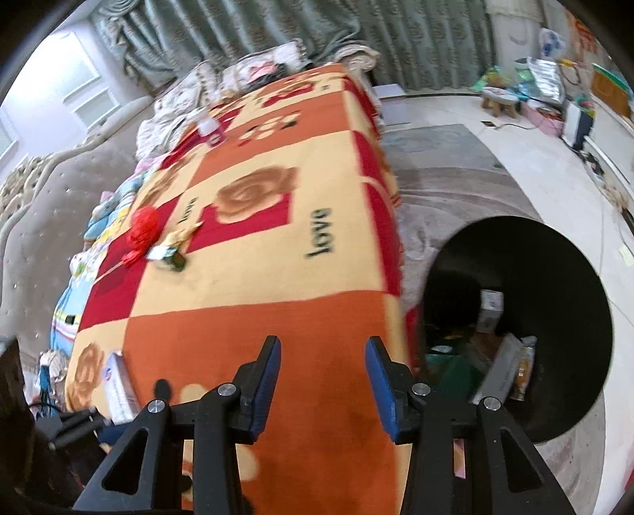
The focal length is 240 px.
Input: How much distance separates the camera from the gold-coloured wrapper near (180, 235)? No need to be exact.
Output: 12in
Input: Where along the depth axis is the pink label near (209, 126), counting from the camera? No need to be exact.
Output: 18in
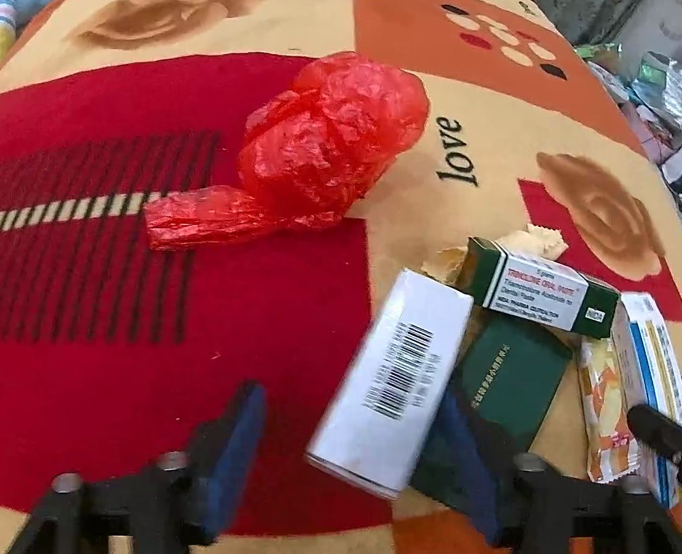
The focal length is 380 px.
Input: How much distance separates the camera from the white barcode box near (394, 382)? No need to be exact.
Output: 4in
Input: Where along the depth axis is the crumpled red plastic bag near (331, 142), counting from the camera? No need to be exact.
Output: 5in
